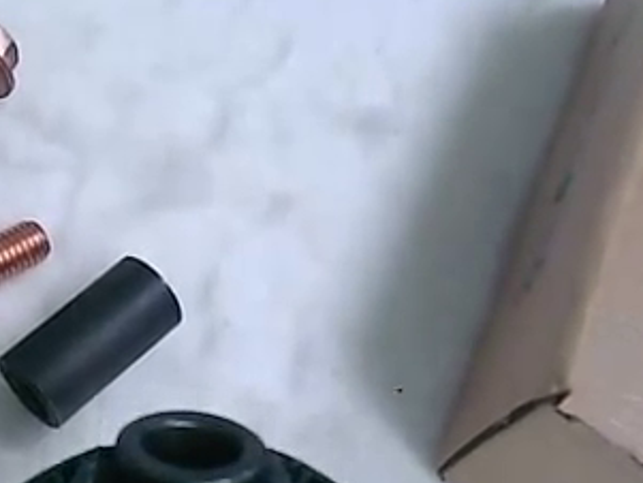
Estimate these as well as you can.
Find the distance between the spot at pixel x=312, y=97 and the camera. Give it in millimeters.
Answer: The depth is 243 mm.
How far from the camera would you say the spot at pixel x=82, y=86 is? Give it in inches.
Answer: 9.0 in from the camera.
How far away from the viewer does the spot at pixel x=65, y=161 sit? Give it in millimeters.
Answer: Roughly 217 mm.
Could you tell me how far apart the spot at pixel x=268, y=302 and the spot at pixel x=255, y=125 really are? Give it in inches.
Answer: It's about 1.8 in.
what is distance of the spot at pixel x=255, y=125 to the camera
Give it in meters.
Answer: About 0.235 m from the camera.
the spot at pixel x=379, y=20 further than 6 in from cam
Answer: yes
